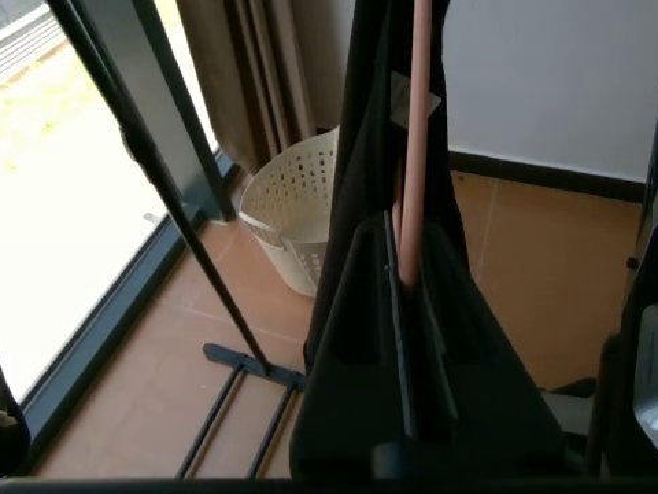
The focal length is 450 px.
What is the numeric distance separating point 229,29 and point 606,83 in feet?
3.554

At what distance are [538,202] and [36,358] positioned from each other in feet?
5.457

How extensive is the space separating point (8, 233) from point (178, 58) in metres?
0.662

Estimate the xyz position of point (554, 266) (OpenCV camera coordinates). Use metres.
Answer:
(0.715, 0.062, 1.359)

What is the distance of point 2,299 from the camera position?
127.6cm

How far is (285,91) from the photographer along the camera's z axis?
4.885 feet

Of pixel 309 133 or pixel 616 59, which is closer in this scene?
pixel 616 59

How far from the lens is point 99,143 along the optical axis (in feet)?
4.561

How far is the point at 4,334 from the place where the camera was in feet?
4.269

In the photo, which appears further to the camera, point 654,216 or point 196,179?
point 196,179

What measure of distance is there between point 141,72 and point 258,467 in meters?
1.054

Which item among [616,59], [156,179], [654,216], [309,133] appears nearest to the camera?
[654,216]

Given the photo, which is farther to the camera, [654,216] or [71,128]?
[71,128]

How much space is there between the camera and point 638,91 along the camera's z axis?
120.6 cm

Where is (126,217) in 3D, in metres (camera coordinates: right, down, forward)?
(-0.682, -0.101, 1.578)

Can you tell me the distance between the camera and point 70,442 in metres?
1.247

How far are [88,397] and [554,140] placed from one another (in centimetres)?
163.5

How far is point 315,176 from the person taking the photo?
1452 mm

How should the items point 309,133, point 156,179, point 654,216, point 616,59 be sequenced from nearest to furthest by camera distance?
point 654,216 → point 156,179 → point 616,59 → point 309,133

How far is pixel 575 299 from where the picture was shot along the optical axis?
1279 mm

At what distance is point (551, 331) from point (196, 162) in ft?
3.877

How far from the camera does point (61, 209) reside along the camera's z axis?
1346 mm

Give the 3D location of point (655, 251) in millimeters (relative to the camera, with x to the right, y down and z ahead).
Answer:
(294, 4, 376)
